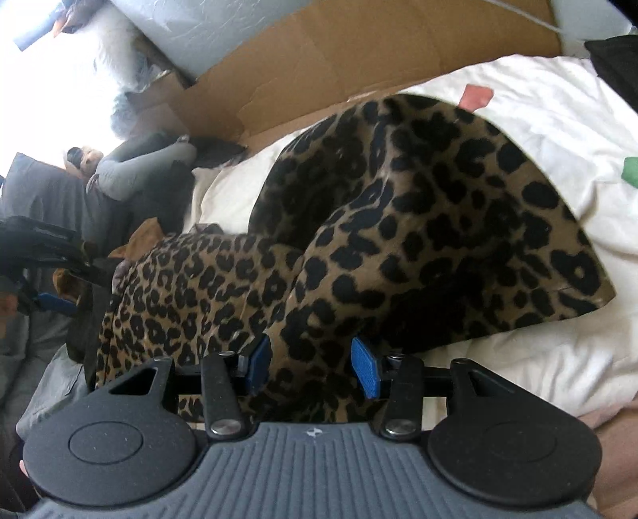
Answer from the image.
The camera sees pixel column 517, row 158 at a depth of 12.2 cm.
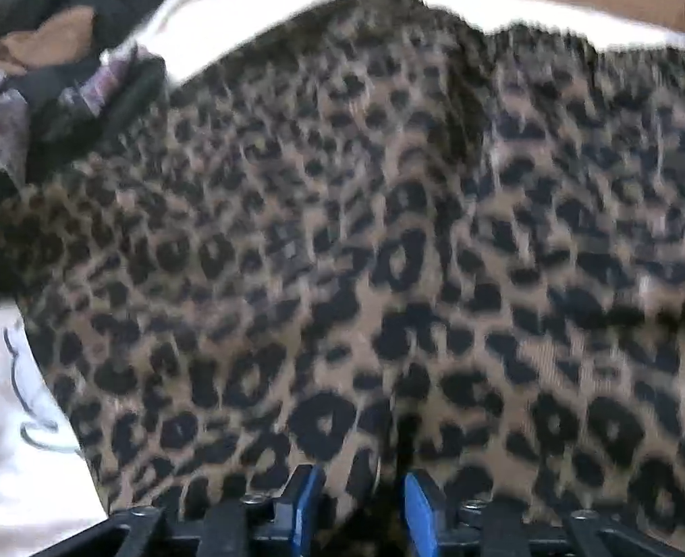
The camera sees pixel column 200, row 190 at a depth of 31.8 cm.
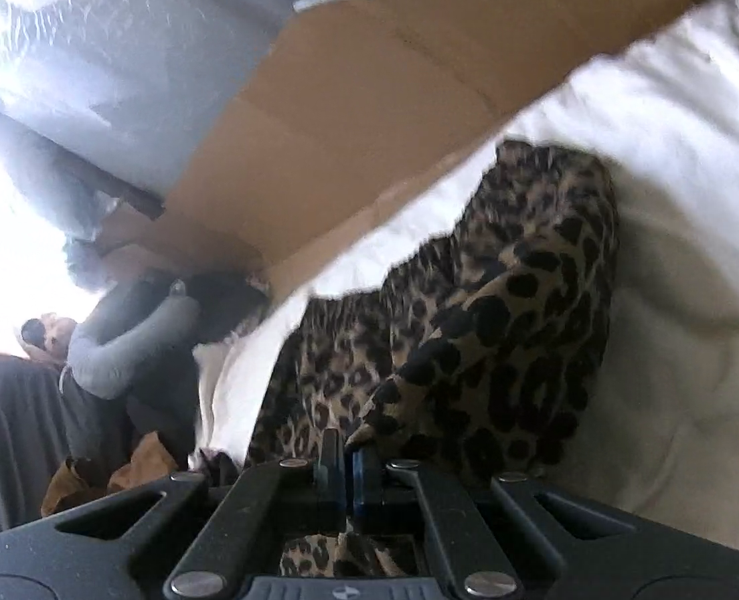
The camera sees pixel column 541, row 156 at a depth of 32.4 cm.
